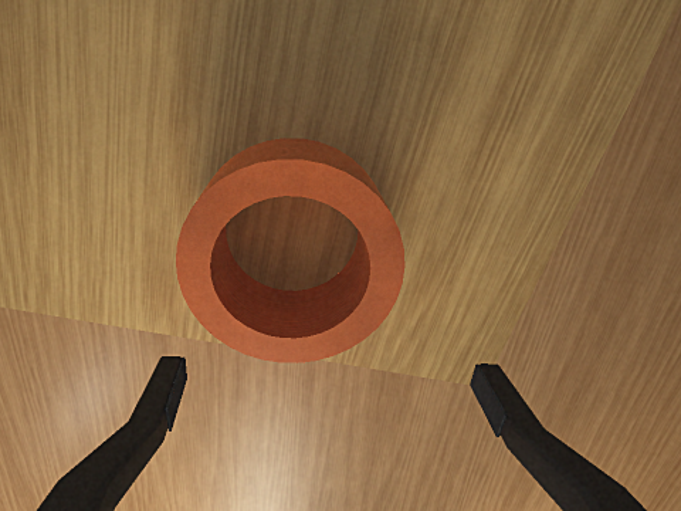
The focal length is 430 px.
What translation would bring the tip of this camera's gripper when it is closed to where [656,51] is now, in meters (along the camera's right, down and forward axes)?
(0.153, -0.138, 0.071)

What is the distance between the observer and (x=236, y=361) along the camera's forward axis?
0.922ft

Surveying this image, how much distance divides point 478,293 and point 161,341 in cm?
20.4

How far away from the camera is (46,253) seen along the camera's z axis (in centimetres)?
23.5

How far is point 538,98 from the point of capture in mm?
225

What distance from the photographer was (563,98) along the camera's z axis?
0.226m

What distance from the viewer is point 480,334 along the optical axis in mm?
287

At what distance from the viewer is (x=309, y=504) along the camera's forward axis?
35.0 cm

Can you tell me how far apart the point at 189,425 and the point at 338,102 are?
0.245m

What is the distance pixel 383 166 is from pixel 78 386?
25.1cm

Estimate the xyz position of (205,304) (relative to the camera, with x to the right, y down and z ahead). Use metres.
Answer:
(-0.067, 0.024, 0.205)

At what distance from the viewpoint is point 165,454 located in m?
0.314

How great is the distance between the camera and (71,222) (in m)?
0.229

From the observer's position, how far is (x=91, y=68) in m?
0.197

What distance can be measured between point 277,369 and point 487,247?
0.155m

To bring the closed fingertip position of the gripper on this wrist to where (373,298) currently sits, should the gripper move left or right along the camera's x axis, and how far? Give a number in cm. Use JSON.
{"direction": "right", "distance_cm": 1.9}

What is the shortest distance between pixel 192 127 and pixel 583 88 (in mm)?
197

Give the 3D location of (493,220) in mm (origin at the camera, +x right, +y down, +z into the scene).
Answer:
(85, -20, 252)

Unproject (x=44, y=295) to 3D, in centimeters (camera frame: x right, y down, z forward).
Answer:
(-18.3, 2.5, 24.7)

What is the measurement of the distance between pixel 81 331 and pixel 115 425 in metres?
0.084

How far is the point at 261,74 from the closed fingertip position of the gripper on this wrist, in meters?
0.145
